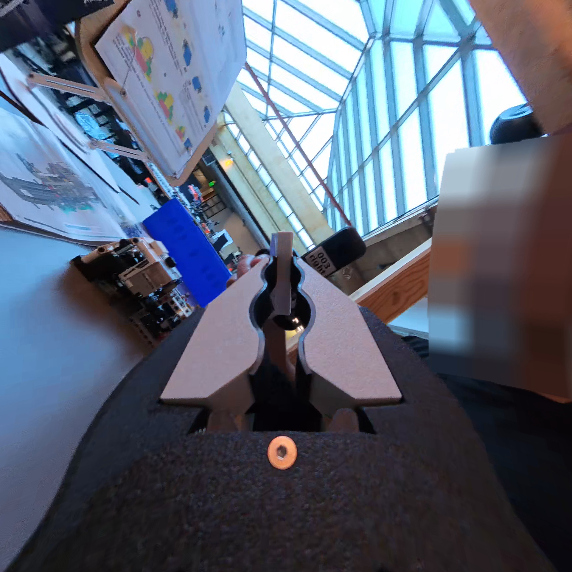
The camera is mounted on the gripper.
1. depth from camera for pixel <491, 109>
about 2.97 m
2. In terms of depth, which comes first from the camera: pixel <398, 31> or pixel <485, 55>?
pixel <485, 55>
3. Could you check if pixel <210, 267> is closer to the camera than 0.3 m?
no
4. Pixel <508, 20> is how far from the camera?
about 1.36 m
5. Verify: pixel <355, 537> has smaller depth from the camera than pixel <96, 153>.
yes
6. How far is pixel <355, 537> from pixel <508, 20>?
about 2.38 m
